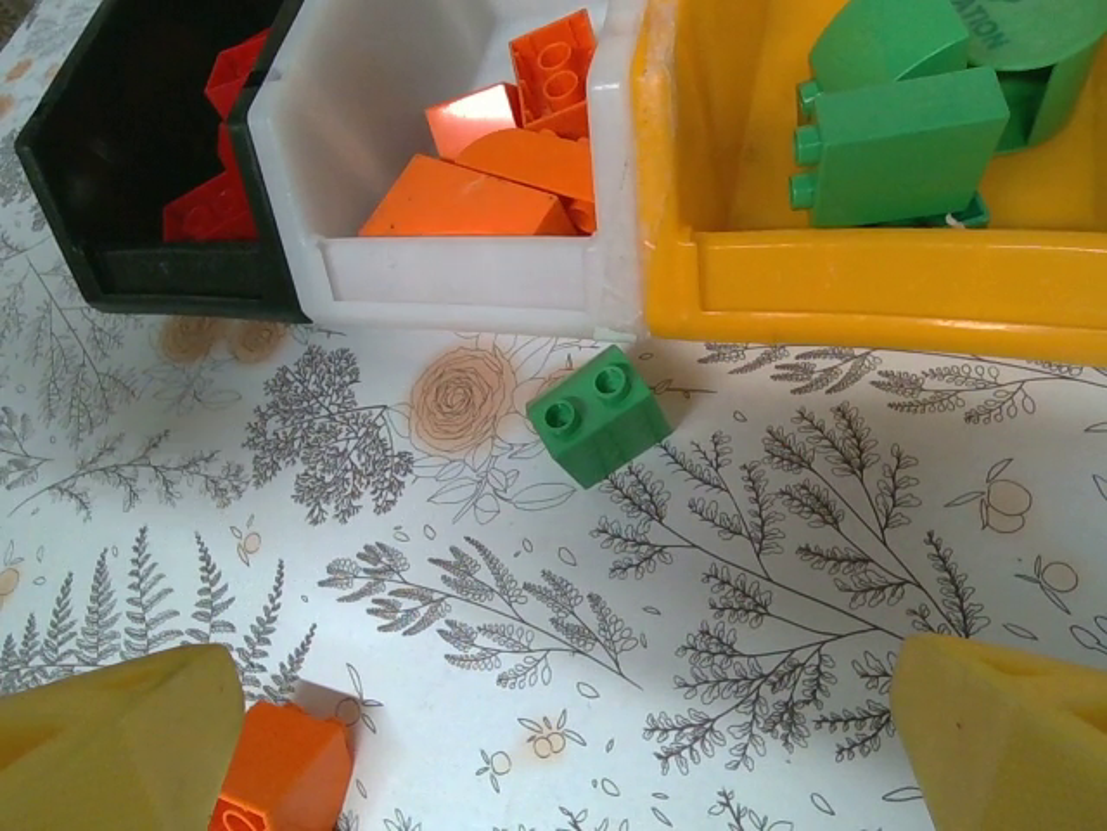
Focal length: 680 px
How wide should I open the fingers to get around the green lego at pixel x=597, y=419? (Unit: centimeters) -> roughly 3.2 centimeters
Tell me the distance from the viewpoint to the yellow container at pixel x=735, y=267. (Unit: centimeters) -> Looks like 16.7 centimeters.
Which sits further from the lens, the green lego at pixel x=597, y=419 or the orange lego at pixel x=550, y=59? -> the orange lego
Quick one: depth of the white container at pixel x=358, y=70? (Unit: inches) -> Depth: 9.0 inches.
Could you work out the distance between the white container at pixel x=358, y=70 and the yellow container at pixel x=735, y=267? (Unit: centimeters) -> approx 15.1 centimeters
